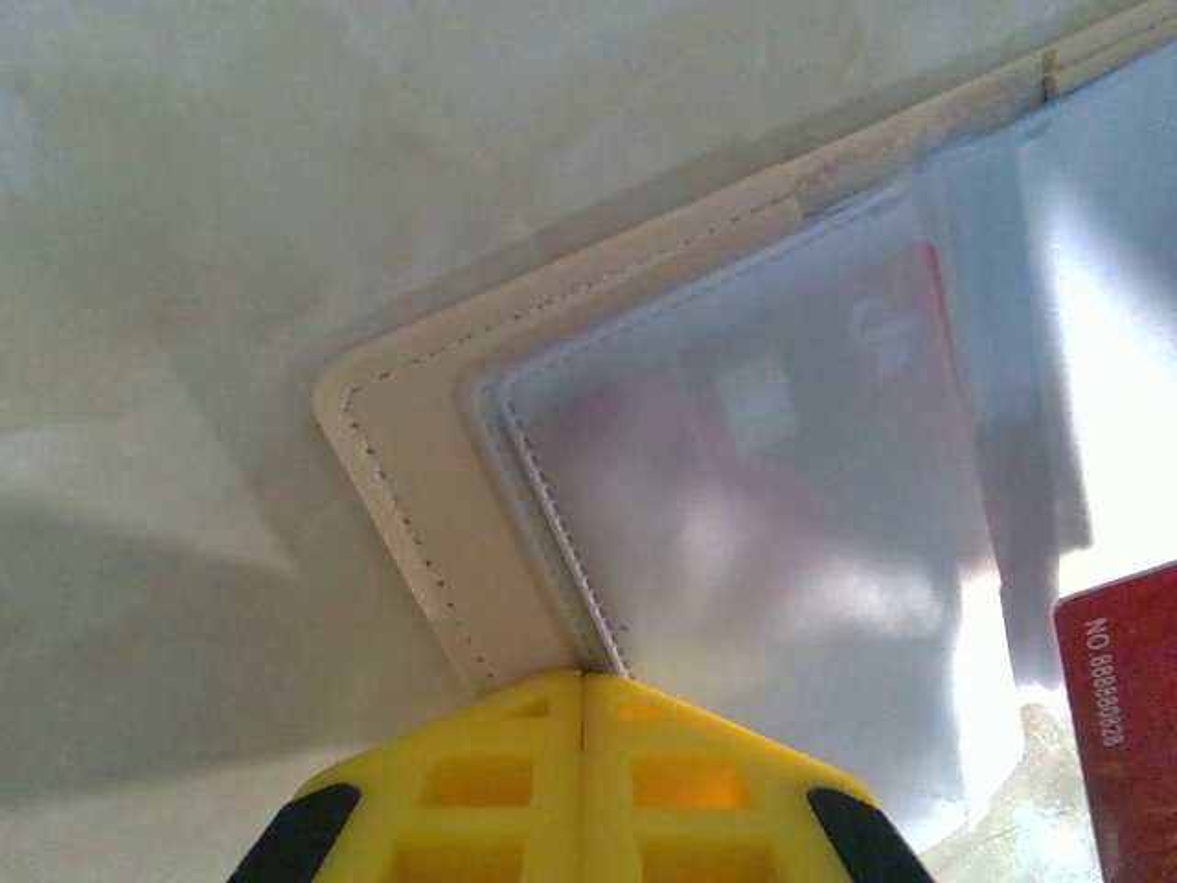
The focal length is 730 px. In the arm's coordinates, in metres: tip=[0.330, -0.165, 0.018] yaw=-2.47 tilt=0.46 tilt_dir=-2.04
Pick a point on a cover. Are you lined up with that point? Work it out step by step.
Cover: at (414, 488)
Where the gripper would land: (570, 694)
Offset right in the image ~ -0.019 m
Offset up in the image ~ 0.031 m
Image right, in the arm's axes = (cos(yaw), sin(yaw)) = (cos(-2.47), sin(-2.47)) = (-0.783, -0.622)
Image up, in the arm's axes = (-sin(yaw), cos(yaw)) = (0.622, -0.783)
Move = offset right * image right + offset up * image up = -0.019 * (-0.783, -0.622) + 0.031 * (0.622, -0.783) = (0.034, -0.012) m
Goal = tip + move = (0.330, -0.165) + (0.034, -0.012) = (0.364, -0.177) m
Distance to move = sqrt(0.034**2 + (-0.012)**2) = 0.036 m
Lined up (within 0.02 m)? 0.036 >= 0.02, so no
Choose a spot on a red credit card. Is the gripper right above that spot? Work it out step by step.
Red credit card: at (819, 414)
Where the gripper would land: (570, 694)
Offset right in the image ~ 0.032 m
Offset up in the image ~ 0.037 m
Image right, in the arm's axes = (cos(yaw), sin(yaw)) = (cos(-2.47), sin(-2.47)) = (-0.783, -0.622)
Image up, in the arm's axes = (-sin(yaw), cos(yaw)) = (0.622, -0.783)
Move = offset right * image right + offset up * image up = 0.032 * (-0.783, -0.622) + 0.037 * (0.622, -0.783) = (-0.002, -0.049) m
Goal = tip + move = (0.330, -0.165) + (-0.002, -0.049) = (0.328, -0.214) m
Distance to move = sqrt((-0.002)**2 + (-0.049)**2) = 0.049 m
Lined up (within 0.02 m)? 0.049 >= 0.02, so no
